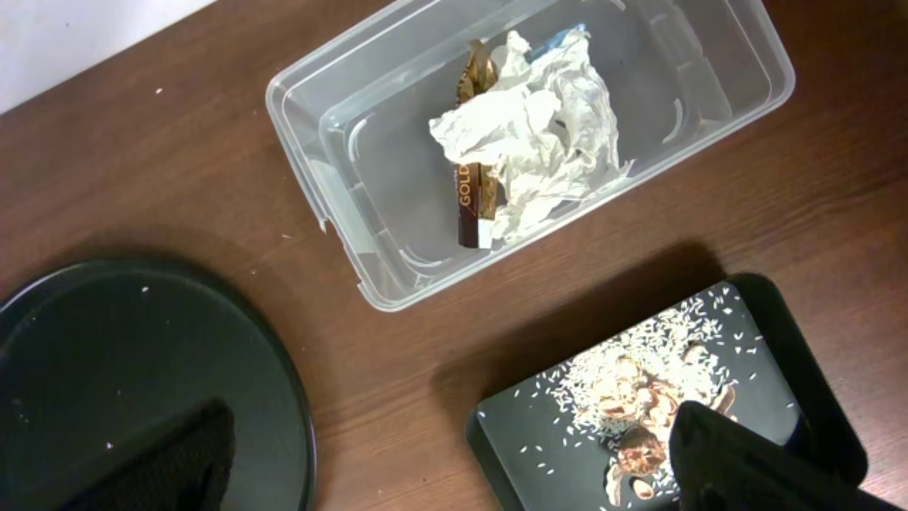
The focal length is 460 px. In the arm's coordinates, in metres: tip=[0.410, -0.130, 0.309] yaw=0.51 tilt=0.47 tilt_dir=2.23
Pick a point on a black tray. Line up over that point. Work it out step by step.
Black tray: pixel (805, 426)
Going straight down, the gripper lands at: (477, 306)
Gap right in the picture ≈ 0.275 m
Gap up in the picture ≈ -0.096 m
Picture right, in the arm's axes = (cos(yaw), sin(yaw)) = (cos(0.51), sin(0.51)) = (0.873, 0.488)
Picture up, in the arm's axes = (-sin(yaw), cos(yaw)) = (-0.488, 0.873)
Move = gap right × picture right + gap up × picture up = 0.275 × (0.873, 0.488) + (-0.096) × (-0.488, 0.873) = (0.287, 0.050) m
Target = tip + move = (0.410, -0.130) + (0.287, 0.050) = (0.697, -0.080) m
Distance to move = √(0.287² + 0.050²) = 0.291 m
Lined up already (within 0.02 m)? 0.291 ≥ 0.02, so no
